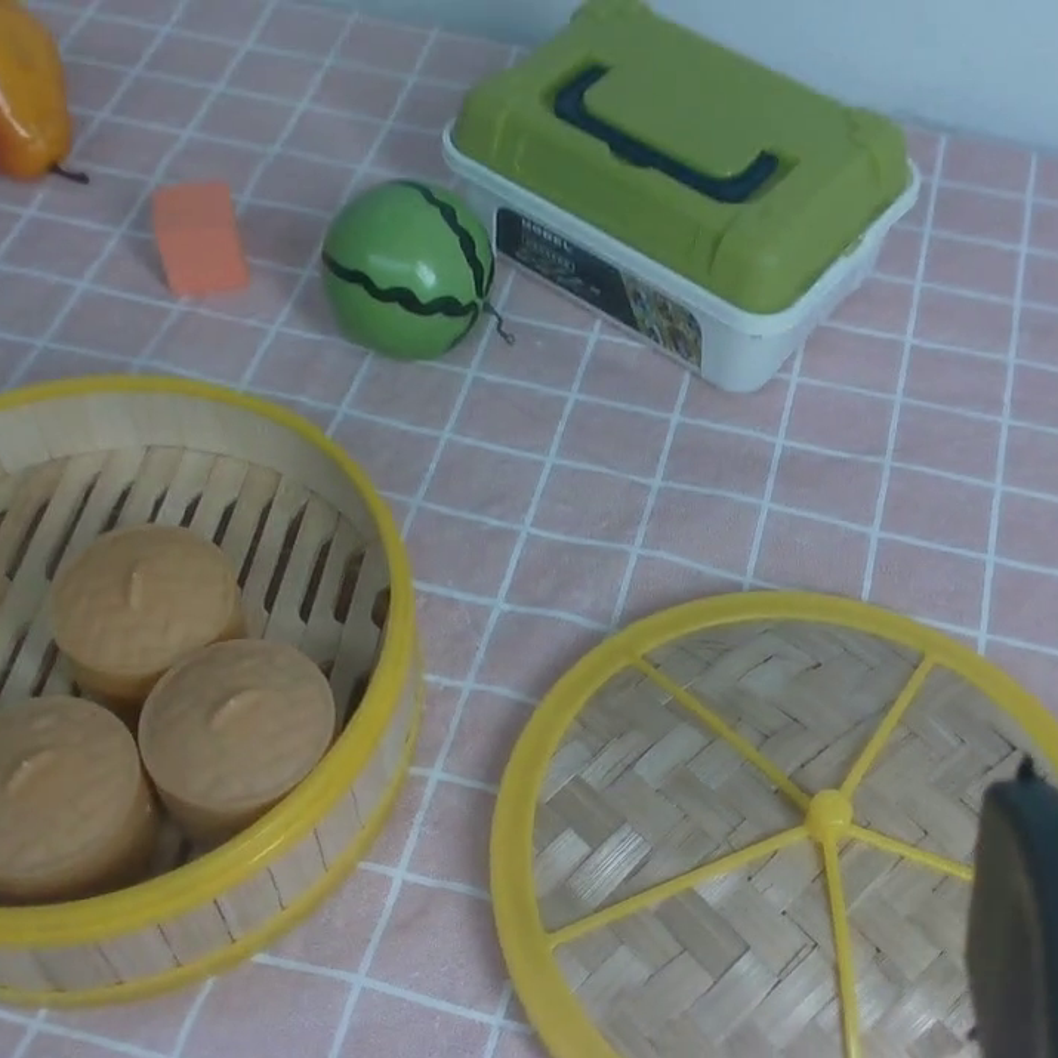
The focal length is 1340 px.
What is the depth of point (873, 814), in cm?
44.1
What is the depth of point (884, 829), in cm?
43.7
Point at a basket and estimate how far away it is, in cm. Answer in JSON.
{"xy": [77, 925], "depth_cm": 36.3}
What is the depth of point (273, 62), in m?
0.715
